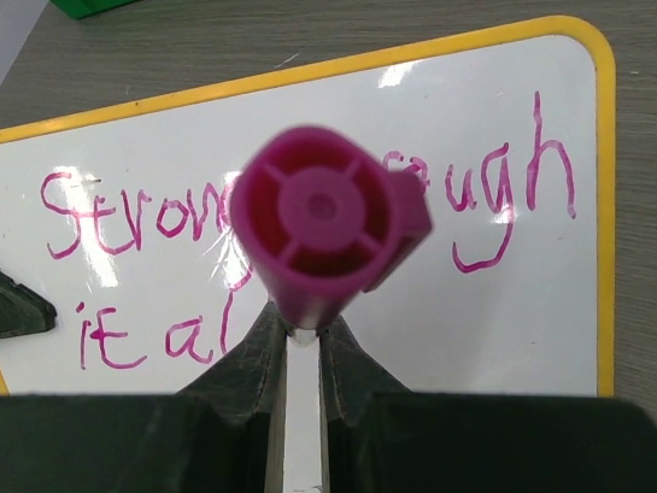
- greater camera distance (point (653, 258), point (207, 185)): Point (653, 258).
- measured distance point (653, 258) to point (392, 89): 7.1 inches.
- sensor-to-point (153, 306) distance: 8.5 inches.
- range point (207, 185) to point (153, 306): 2.6 inches.
- farther from viewpoint point (625, 323) vs point (392, 89): Point (625, 323).
- dist point (625, 323) to point (449, 150): 5.9 inches.
- camera-to-point (449, 150) distance: 7.0 inches.
